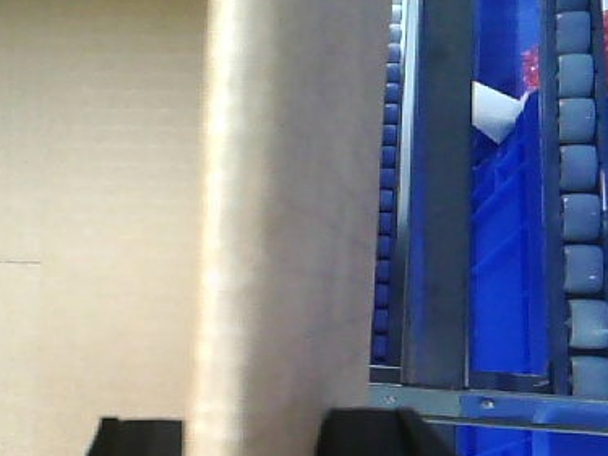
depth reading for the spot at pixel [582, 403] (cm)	44.3
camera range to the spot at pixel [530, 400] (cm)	43.7
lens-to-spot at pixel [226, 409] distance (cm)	7.7
